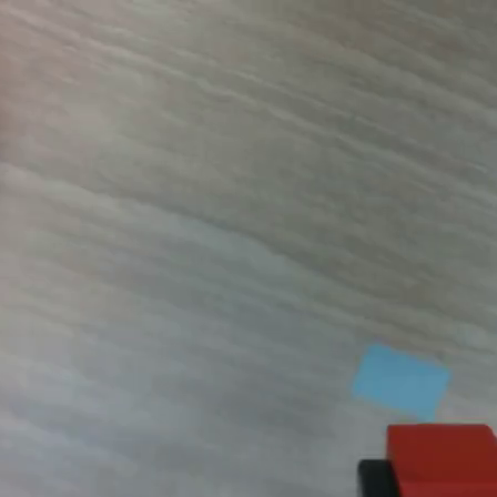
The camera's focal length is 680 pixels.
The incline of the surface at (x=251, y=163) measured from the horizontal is 0°.
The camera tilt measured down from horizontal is 72°.
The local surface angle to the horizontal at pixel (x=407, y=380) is 0°.
